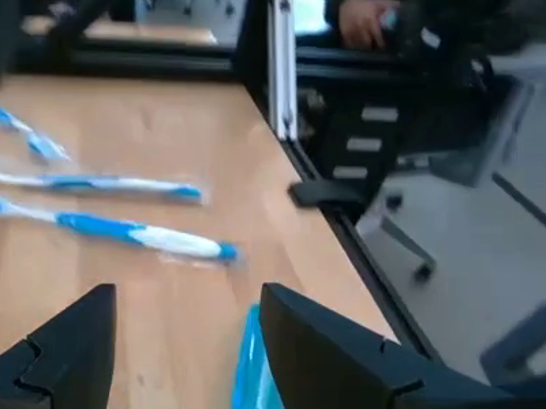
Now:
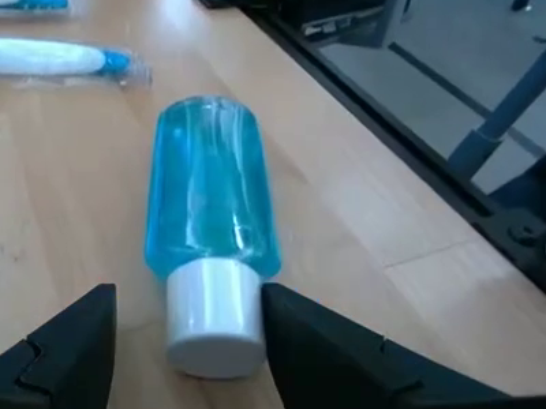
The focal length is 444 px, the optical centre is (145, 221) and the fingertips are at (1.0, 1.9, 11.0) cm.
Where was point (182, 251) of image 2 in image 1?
out of view
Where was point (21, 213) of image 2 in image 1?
[161, 355]
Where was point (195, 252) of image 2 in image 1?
out of view
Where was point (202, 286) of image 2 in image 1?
out of view
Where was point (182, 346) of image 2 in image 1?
out of view
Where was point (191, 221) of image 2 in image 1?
[261, 393]
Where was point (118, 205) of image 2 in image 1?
[217, 361]
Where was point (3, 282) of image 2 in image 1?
[149, 400]
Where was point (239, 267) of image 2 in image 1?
out of view
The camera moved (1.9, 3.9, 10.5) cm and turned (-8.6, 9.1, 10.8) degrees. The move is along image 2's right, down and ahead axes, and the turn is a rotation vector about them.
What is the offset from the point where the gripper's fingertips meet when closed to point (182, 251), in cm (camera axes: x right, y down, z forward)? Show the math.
In image 1: out of view, so can't triangulate
Depth ≈ 10.6 cm
Right of the camera = (x - centre x) × depth / focal length = (182 - 145) × 10.6 / 444 = 0.9 cm
Down from the camera = (y - centre y) × depth / focal length = (251 - 221) × 10.6 / 444 = 0.7 cm
Offset = (right, down, depth) - fingertips = (0.9, 0.7, 10.6) - (1.0, 1.9, 11.0) = (-0.1, -1.2, -0.4) cm
Between the fingers? maybe
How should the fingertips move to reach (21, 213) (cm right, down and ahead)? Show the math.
In image 1: (161, 355)
Lens distortion: small
Corrected for the turn = (161, 355) rotated by (8.6, -9.1, -10.8) degrees = (109, 287)
Disparity in x = 109 - 21 = 88 px
Pixels from centre = 109 - 145 = -36 px
Depth = (focal length × move right - pixels from centre × move ahead) / disparity = (444 × 1.9 - (-36) × 10.5) / 88 = (843.6 - (-378)) / 88 = 1221.6 / 88 = 13.9 cm
Right of the camera = (x - centre x) × depth / focal length = (21 - 145) × 13.9 / 444 = -3.9 cm
Down from the camera = (y - centre y) × depth / focal length = (213 - 221) × 13.9 / 444 = -0.3 cm
Offset = (right, down, depth) - fingertips = (-3.9, -0.3, 13.9) - (1.0, 1.9, 11.0) = (-4.9, -2.2, 2.9) cm
Between the fingers? no
